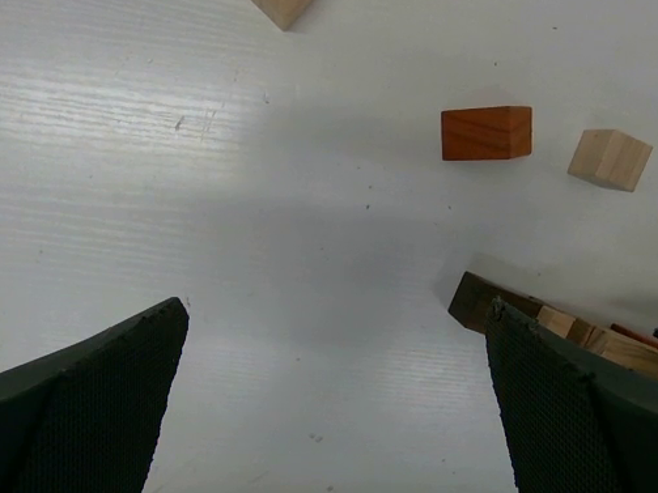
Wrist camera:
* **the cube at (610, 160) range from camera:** 301 millimetres.
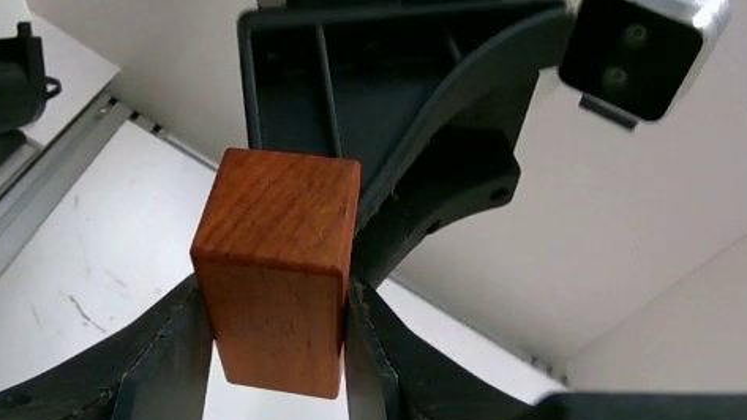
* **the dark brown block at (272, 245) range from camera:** 119 millimetres.
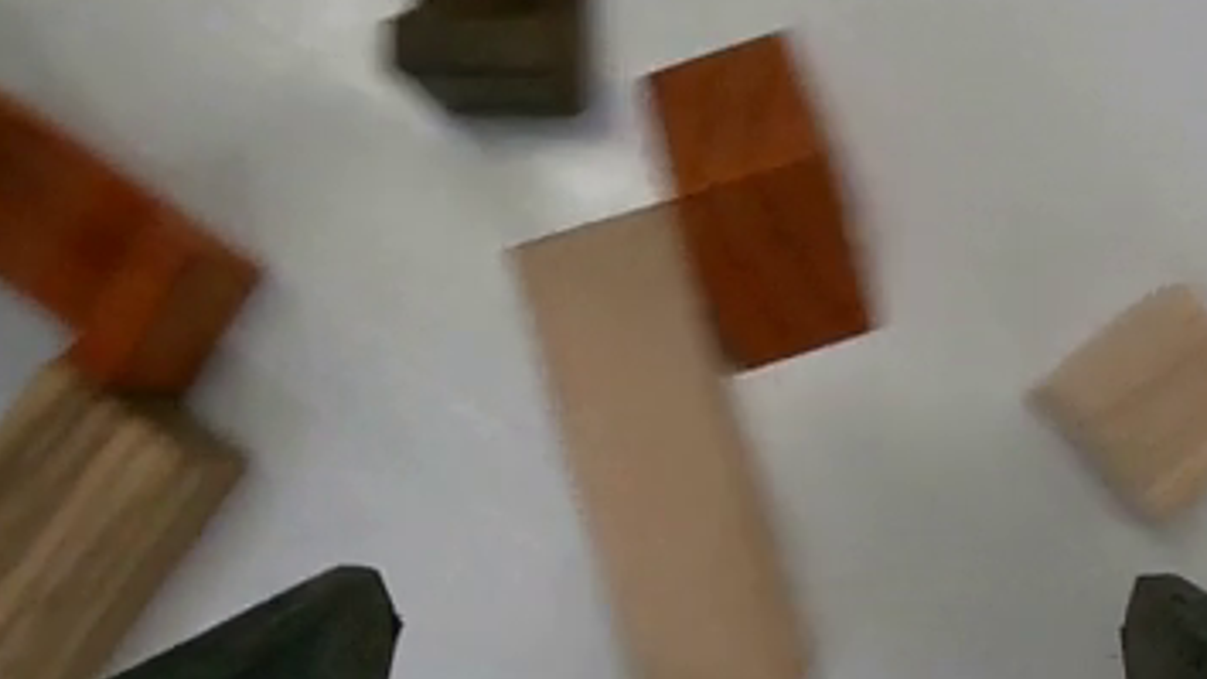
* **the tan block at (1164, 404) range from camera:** 221 millimetres.
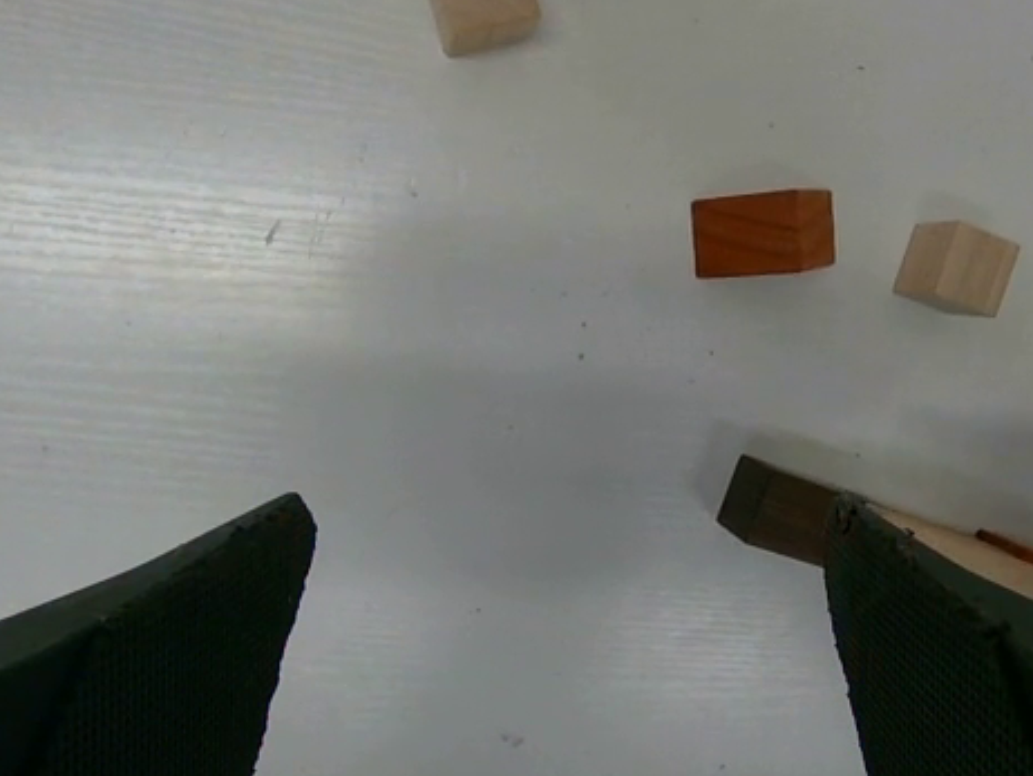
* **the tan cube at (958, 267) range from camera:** 331 millimetres.
